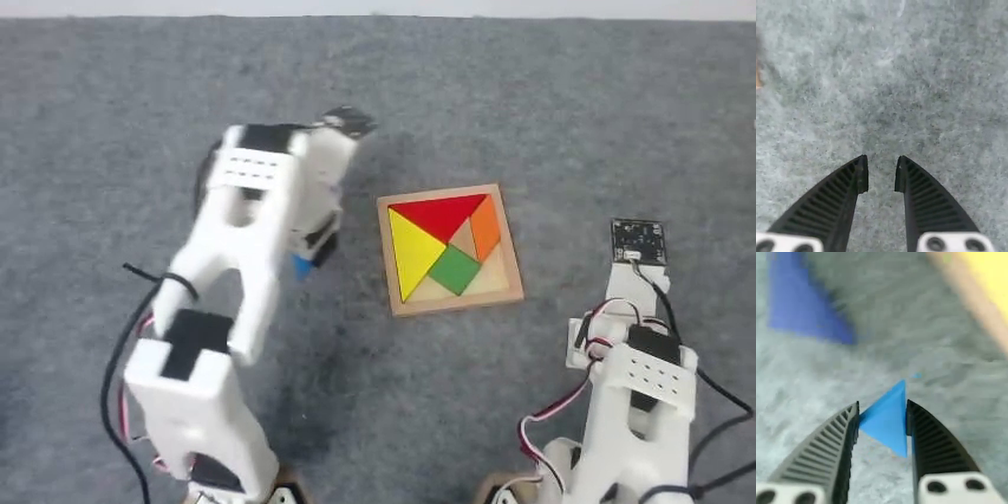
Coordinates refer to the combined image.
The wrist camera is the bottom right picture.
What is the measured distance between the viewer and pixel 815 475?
3.23 inches

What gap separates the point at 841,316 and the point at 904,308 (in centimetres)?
3.6

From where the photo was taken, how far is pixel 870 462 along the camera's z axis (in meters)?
0.188

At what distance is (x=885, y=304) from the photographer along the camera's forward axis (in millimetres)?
135

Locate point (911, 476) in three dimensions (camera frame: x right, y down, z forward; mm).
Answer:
(24, 81, 195)

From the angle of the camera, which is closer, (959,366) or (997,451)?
(959,366)

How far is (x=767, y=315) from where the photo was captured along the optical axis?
13.7 cm

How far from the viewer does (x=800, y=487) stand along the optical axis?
0.074m

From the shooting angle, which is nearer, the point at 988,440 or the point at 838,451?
the point at 838,451

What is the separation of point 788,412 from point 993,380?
0.464 ft

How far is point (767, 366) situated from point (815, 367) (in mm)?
29

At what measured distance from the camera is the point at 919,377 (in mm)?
155

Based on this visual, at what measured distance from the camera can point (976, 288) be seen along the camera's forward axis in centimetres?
12.4

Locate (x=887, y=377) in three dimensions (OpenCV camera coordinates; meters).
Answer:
(0.003, -0.001, 0.155)

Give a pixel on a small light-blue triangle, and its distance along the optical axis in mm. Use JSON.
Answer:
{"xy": [888, 419], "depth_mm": 123}

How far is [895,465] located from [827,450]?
109 mm

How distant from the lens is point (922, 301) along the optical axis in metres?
0.134

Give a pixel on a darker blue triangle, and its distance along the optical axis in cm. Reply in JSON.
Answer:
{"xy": [798, 304], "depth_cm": 12.7}
